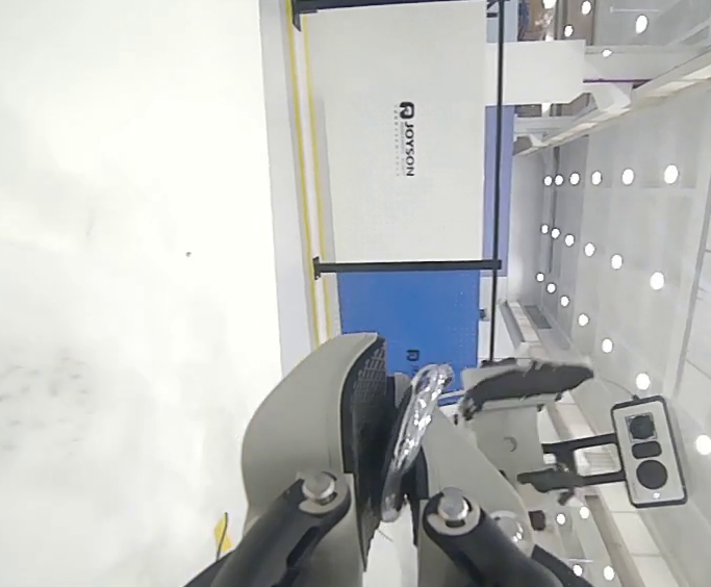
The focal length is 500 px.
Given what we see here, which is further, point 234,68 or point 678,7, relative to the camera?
point 678,7

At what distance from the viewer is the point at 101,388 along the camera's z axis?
1.063 feet

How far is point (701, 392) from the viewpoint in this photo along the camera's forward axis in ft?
22.752

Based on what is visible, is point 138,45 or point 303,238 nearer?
point 138,45

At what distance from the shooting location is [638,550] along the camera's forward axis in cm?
632.0

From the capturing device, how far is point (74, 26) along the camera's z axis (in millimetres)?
323

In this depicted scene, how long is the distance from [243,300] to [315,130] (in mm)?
2728

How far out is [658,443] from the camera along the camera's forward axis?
0.284 meters

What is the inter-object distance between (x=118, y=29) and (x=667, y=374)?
8.720m

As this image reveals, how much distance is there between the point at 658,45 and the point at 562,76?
7.203 feet

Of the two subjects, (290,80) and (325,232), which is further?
(325,232)

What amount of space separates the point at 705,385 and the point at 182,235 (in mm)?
8543

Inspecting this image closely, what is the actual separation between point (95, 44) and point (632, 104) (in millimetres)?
9314

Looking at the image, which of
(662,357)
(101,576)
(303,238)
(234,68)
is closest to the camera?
(101,576)

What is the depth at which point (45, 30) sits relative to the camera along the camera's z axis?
0.299m

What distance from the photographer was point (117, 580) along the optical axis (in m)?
0.326

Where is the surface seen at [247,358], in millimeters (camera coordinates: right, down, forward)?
(-123, 74, 577)

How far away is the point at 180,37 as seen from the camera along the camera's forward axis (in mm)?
447

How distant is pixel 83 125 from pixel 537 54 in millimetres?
7864

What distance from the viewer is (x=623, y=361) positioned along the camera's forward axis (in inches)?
316.22

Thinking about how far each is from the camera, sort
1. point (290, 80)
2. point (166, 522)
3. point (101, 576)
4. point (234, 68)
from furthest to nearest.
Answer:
point (290, 80) > point (234, 68) > point (166, 522) > point (101, 576)

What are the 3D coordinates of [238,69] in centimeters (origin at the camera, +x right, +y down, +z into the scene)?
(-11.8, -22.7, 56.3)

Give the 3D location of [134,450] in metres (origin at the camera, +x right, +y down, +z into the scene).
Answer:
(-0.158, 0.111, 0.353)
